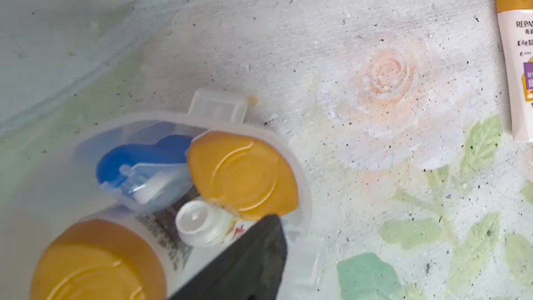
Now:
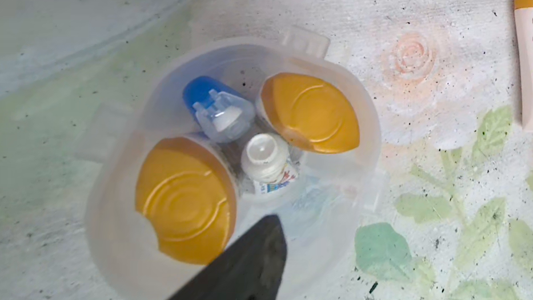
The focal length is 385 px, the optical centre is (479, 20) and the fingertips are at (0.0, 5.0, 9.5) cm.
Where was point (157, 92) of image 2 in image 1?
[64, 173]
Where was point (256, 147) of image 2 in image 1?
[187, 216]
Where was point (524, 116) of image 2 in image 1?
[514, 126]
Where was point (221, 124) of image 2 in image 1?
[143, 197]
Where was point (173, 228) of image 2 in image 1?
out of view
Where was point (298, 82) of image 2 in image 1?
[221, 147]
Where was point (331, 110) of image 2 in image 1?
[262, 171]
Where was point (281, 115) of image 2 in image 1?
[202, 187]
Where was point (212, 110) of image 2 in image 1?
[126, 186]
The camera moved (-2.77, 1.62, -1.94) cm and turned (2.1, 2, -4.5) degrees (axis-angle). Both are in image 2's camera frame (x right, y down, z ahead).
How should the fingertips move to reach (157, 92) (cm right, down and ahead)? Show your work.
Same point in image 1: (64, 173)
Lens distortion: small
With the camera's turn undone = (64, 173) rotated by (-2.1, -2, 4.5) degrees = (15, 161)
Shift in x = 15 - 157 = -142 px
Pixels from centre = 15 - 479 = -464 px
Depth = (focal length * move right - pixels from centre * move ahead) / shift = (385 * (-2.77) - (-464) * (-1.94)) / (-142) = (-1066.45 - 900.16) / (-142) = -1966.61 / (-142) = 13.8 cm
Right of the camera: about -11.5 cm
Down from the camera: about 2.4 cm
From the fingertips = (right, down, depth) - fingertips = (-11.5, 2.4, 13.8) - (0.0, 5.0, 9.5) = (-11.5, -2.6, 4.3) cm
Would closing now pinch that exact spot? no
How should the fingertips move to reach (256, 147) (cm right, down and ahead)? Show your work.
Same point in image 1: (187, 216)
Lens distortion: small
With the camera's turn undone = (187, 216) rotated by (-2.1, -2, 4.5) degrees = (143, 215)
Shift in x = 143 - 256 = -113 px
Pixels from centre = 143 - 479 = -336 px
Depth = (focal length * move right - pixels from centre * move ahead) / shift = (385 * (-2.77) - (-336) * (-1.94)) / (-113) = (-1066.45 - 651.84) / (-113) = -1718.29 / (-113) = 15.2 cm
Right of the camera: about -8.8 cm
Down from the camera: about 4.7 cm
From the fingertips = (right, down, depth) - fingertips = (-8.8, 4.7, 15.2) - (0.0, 5.0, 9.5) = (-8.8, -0.3, 5.7) cm
Would closing now pinch that exact spot? no
